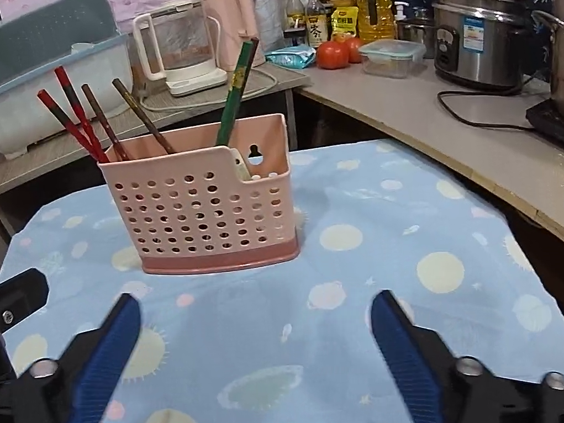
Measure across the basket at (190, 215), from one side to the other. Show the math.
True size ≈ 16.1 cm
Edges: (190, 127), (211, 272)
Apparent size = √((211 - 190)² + (272 - 127)²) = 147 px
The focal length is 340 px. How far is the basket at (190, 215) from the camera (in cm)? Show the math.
Depth = focal length · true size / apparent size = 340 · 16.1 / 147 = 37.2 cm
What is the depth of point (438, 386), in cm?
6.1
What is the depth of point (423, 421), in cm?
6.1
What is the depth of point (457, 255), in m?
0.331
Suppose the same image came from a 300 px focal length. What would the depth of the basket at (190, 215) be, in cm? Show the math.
Depth = focal length · true size / apparent size = 300 · 16.1 / 147 = 32.9 cm
